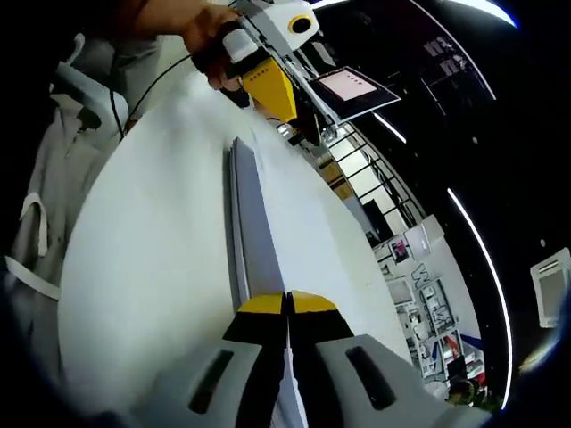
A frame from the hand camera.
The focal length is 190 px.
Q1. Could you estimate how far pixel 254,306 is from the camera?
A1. Approx. 8.9 centimetres

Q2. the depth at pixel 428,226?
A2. Approx. 416.8 centimetres

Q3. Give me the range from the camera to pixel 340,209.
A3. Approx. 70.5 centimetres

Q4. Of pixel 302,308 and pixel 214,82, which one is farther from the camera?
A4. Pixel 214,82

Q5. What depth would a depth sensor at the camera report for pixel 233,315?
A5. Approx. 10.4 centimetres

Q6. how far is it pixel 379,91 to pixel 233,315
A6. Approx. 68.8 centimetres

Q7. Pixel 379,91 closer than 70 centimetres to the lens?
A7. Yes

